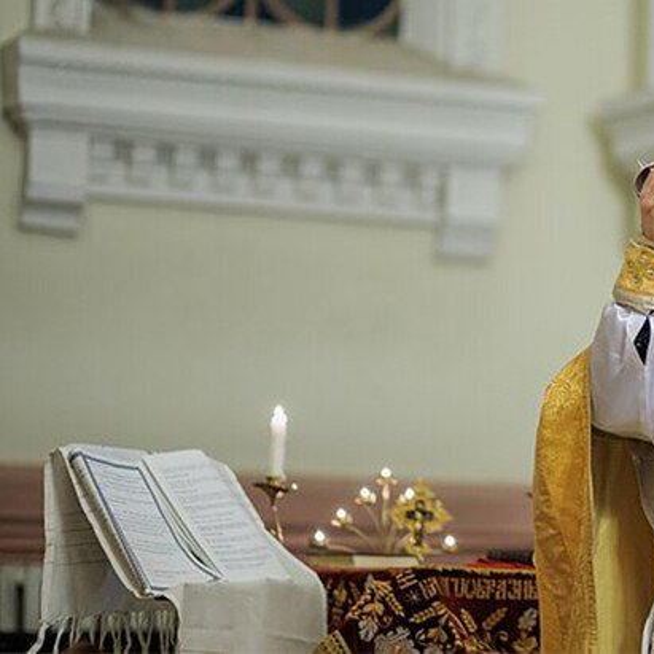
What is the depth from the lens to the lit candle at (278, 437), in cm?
1039.1
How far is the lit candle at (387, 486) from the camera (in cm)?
1075.8
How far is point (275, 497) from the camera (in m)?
10.312
